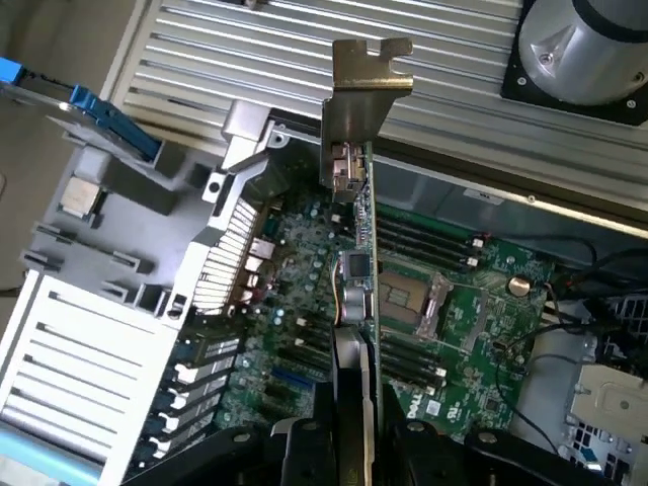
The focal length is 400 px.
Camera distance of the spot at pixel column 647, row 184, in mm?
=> 429 millimeters
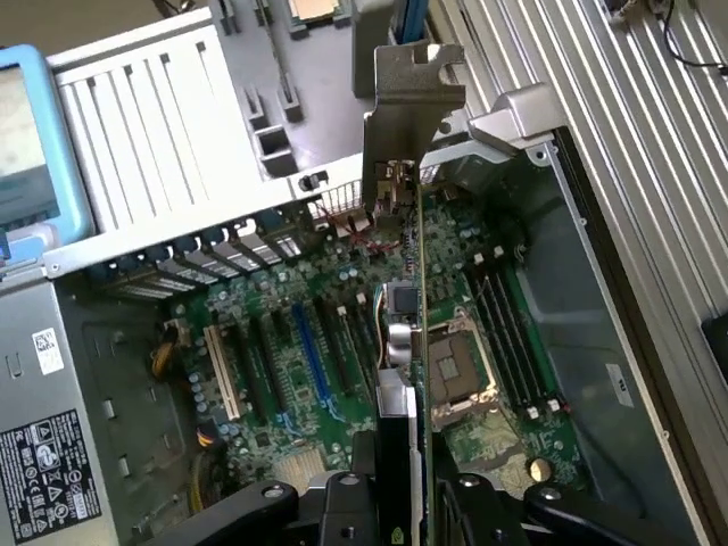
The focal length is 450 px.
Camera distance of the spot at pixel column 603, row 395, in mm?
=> 334 millimeters
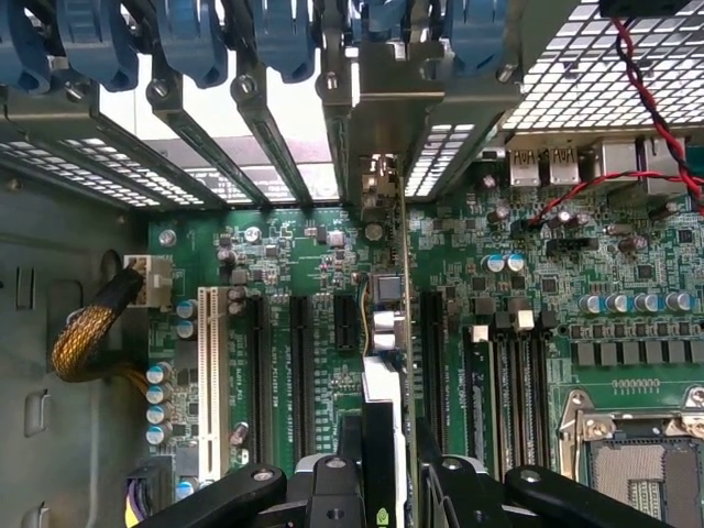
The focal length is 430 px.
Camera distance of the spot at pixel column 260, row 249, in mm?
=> 209 millimeters
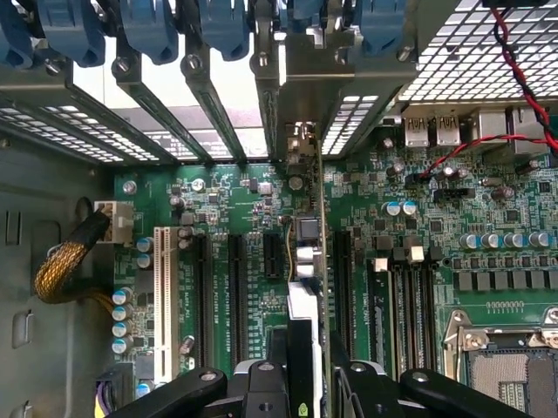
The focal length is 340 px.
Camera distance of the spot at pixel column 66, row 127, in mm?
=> 134 millimeters
